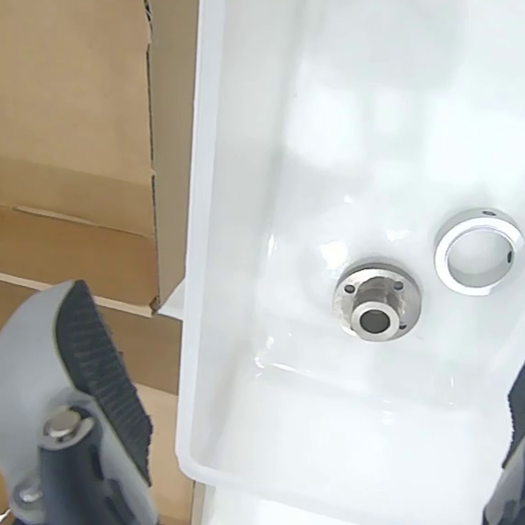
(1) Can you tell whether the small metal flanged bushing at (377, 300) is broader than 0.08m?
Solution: No
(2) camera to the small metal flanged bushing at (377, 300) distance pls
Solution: Approx. 0.268m
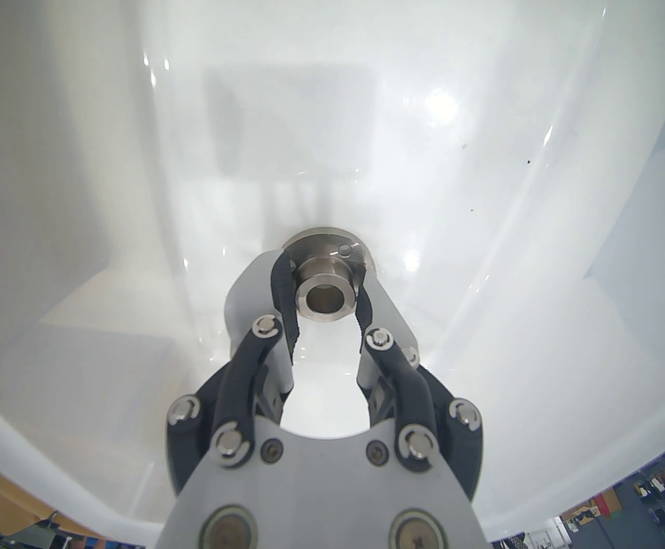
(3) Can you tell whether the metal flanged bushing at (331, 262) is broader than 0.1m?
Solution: No
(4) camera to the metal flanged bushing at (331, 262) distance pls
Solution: Approx. 0.121m
